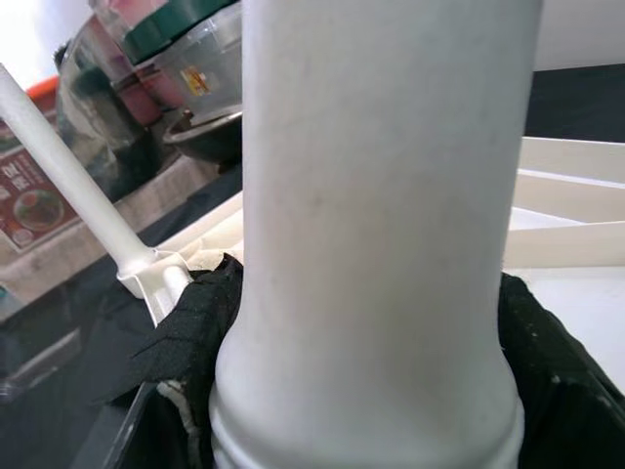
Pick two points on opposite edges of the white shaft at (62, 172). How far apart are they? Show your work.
Real size ≈ 3.2 cm
Edges: (52, 181), (77, 161)
Size in pixels = √((77 − 52)² + (181 − 161)²) = 32 px
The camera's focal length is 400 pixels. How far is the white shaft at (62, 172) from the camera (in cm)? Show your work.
Depth = focal length × real size / size in pixels = 400 × 3.2 / 32 = 40.0 cm
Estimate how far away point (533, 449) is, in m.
0.066
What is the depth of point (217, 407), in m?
0.063
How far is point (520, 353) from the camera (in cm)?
6.9
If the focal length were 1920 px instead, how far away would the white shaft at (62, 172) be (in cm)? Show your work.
Depth = focal length × real size / size in pixels = 1920 × 3.2 / 32 = 192.0 cm
